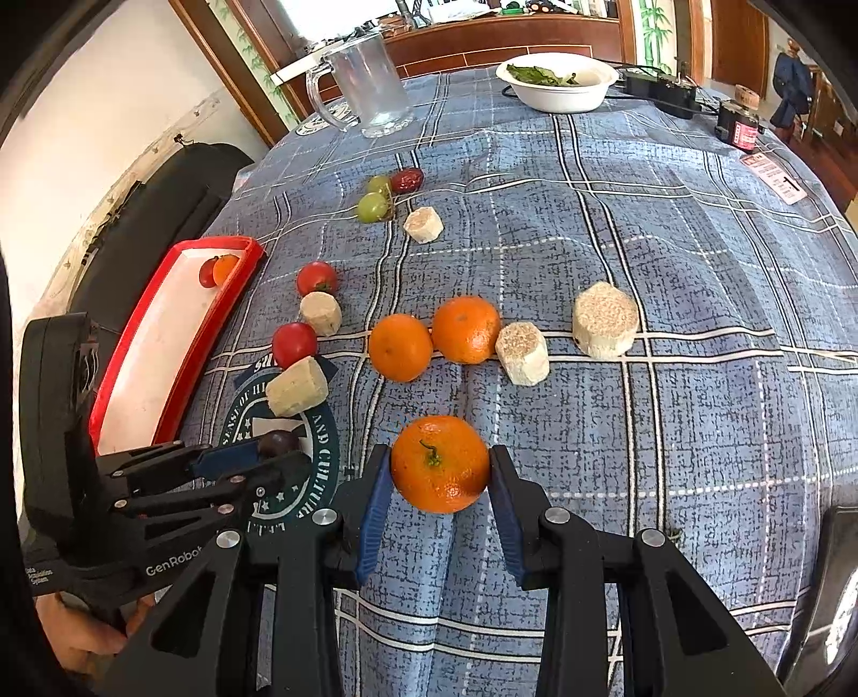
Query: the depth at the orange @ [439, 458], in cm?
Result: ~10.3 cm.
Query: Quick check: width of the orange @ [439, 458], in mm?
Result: ~34 mm.
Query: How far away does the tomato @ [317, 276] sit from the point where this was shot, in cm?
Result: ~21.9 cm.
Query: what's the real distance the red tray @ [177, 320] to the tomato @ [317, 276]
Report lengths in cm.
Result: ~22.9 cm.
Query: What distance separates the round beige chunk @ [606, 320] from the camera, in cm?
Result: ~14.3 cm.
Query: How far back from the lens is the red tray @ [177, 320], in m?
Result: ~0.294 m.
